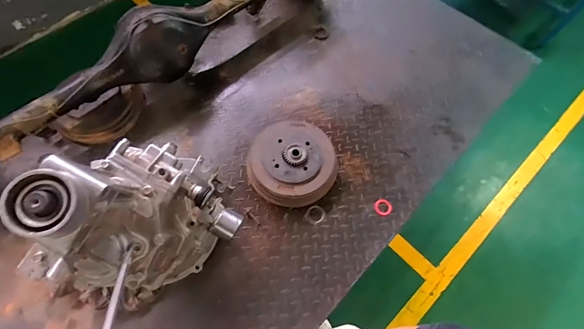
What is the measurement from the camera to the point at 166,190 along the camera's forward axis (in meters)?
0.517

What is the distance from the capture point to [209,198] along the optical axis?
0.571 metres

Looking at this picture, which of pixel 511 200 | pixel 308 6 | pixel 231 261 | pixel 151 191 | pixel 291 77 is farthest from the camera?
pixel 511 200

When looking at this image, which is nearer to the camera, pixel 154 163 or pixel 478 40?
pixel 154 163

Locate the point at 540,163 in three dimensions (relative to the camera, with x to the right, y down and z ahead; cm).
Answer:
(129.8, -0.4, 165.7)

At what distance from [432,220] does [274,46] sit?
3.993 feet

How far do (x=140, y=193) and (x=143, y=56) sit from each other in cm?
57.1

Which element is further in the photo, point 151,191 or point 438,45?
point 438,45

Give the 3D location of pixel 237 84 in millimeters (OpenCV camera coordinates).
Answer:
(-192, -282, 1121)

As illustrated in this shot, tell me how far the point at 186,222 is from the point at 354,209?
48.7cm

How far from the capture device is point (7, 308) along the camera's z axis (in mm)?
768

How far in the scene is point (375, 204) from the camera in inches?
35.52

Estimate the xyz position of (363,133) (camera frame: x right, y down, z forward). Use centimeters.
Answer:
(22.8, -9.8, 101.2)

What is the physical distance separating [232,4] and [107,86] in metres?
0.480

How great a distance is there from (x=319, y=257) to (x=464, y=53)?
0.930m

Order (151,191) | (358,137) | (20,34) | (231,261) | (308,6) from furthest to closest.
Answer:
(20,34)
(308,6)
(358,137)
(231,261)
(151,191)

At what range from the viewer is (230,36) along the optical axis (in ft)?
3.950

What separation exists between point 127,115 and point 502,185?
177.3cm

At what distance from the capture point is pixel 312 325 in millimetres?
787

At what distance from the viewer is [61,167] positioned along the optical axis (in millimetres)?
370

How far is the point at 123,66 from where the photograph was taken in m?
0.901

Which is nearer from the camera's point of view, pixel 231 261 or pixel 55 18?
pixel 231 261

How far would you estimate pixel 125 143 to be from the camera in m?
0.538
